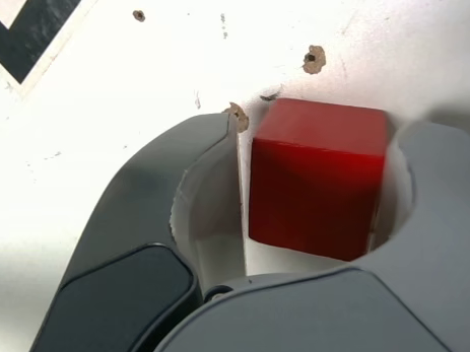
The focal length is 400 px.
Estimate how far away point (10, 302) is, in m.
0.280
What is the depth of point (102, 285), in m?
0.069
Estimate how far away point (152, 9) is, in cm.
15.3
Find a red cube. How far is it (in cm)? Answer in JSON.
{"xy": [318, 176], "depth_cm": 11.6}
